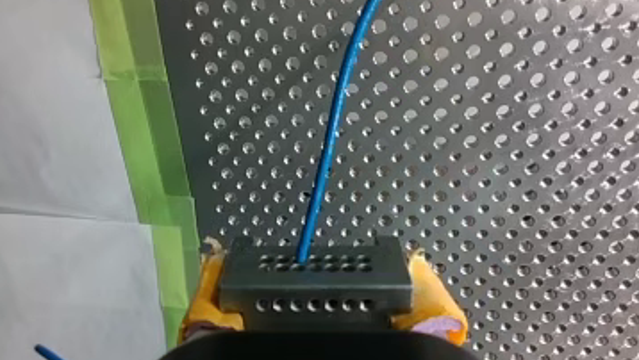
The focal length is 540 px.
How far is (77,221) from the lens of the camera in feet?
1.494

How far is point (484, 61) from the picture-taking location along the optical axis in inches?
13.95

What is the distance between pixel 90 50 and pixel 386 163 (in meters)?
0.232

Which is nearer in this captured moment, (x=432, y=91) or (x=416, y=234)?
(x=432, y=91)

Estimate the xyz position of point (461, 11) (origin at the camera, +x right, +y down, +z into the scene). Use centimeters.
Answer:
(8.9, -10.6, 34.6)

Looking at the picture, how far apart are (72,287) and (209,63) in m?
0.258

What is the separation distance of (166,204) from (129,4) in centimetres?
15.2

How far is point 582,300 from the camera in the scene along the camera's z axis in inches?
15.85

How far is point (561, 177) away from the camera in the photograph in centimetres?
37.3

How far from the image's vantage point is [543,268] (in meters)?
0.398

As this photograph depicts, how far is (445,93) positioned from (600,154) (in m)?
0.110

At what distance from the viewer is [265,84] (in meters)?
0.384

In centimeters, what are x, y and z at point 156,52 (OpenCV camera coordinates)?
(-11.8, -9.2, 38.9)

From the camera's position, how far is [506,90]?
0.358m

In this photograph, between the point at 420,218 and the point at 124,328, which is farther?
the point at 124,328

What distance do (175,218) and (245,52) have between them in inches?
5.85

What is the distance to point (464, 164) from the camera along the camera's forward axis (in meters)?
0.381

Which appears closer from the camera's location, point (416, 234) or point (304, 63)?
point (304, 63)

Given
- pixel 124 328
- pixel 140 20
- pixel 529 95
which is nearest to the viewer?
pixel 529 95

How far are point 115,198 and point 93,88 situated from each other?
0.298 ft

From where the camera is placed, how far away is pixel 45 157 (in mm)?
438

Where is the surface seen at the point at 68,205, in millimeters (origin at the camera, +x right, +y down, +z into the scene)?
(-212, 22, 451)

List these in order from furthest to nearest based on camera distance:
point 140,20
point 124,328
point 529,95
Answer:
point 124,328, point 140,20, point 529,95
